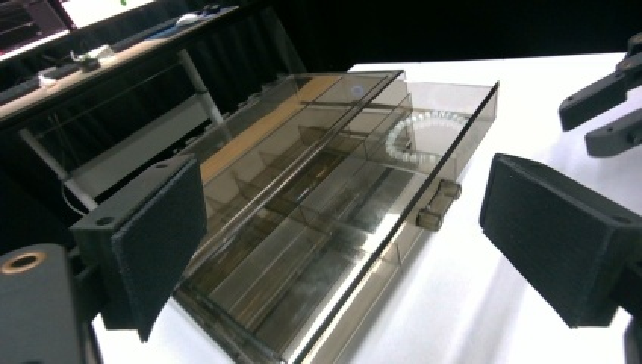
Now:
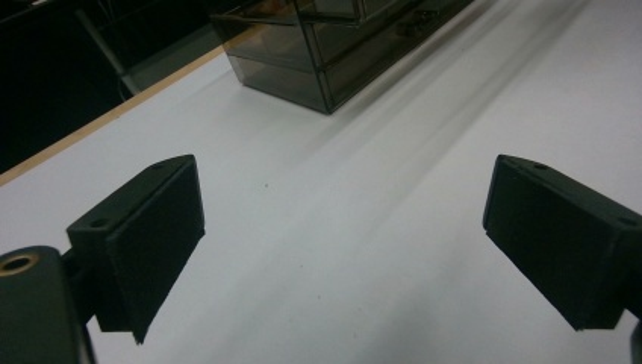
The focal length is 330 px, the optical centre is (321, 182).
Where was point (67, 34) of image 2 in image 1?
[0, 146]
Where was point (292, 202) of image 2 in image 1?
out of view
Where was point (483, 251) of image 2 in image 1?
out of view
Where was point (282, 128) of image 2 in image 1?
out of view
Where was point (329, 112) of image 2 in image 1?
out of view
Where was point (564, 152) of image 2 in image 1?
out of view
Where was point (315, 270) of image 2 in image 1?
out of view
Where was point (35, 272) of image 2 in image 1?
on the gripper
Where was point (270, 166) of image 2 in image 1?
out of view
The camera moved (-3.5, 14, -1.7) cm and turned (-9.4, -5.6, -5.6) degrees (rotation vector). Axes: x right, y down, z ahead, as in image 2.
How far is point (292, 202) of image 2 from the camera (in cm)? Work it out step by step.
Same point in image 1: out of view, so can't triangulate
Depth by eye ≈ 19.6 cm
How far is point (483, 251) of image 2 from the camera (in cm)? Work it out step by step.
Same point in image 1: out of view, so can't triangulate
Depth by eye ≈ 14.3 cm
